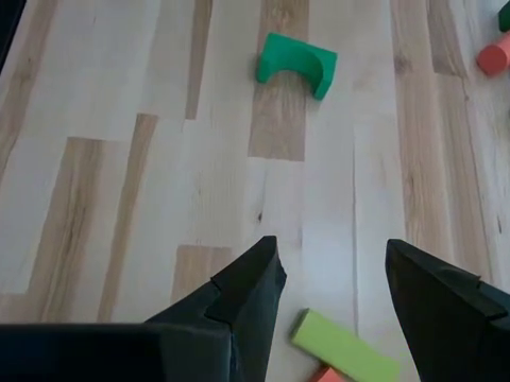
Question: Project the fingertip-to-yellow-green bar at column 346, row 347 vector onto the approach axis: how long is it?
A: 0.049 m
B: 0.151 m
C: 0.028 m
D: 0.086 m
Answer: D

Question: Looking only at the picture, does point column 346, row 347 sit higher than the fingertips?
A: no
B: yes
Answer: A

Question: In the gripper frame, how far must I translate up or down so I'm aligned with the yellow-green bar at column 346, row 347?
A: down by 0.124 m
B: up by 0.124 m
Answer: A

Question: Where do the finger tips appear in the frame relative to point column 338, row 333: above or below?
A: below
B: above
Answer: B

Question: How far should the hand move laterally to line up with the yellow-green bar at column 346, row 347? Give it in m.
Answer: right by 0.019 m

